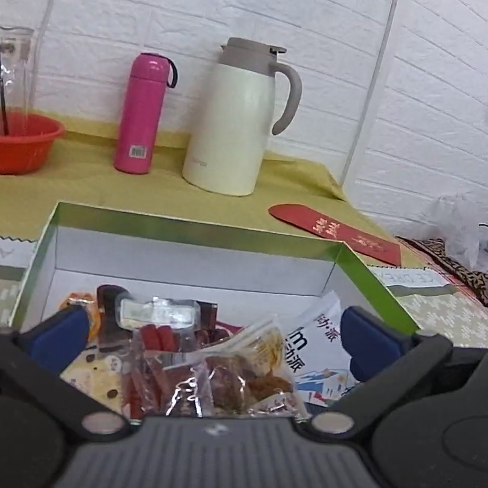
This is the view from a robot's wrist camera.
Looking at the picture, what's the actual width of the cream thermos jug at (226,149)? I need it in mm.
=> 139 mm
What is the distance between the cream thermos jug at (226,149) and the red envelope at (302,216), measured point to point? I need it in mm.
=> 165 mm
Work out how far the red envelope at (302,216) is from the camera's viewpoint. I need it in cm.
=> 63.6 cm
